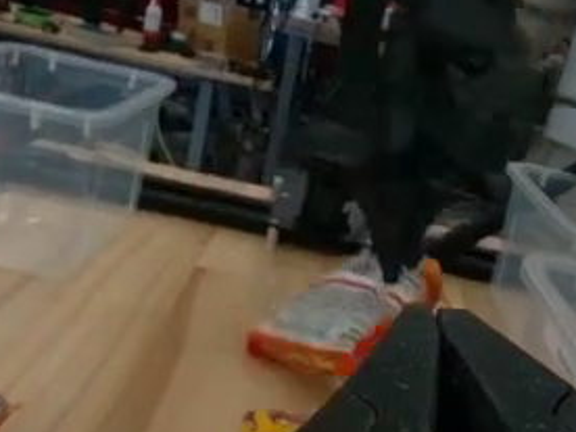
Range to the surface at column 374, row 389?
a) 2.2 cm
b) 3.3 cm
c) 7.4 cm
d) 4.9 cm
c)
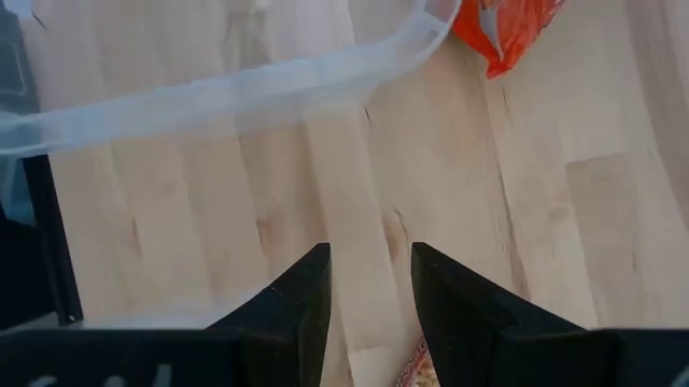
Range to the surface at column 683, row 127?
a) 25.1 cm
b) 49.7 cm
a)
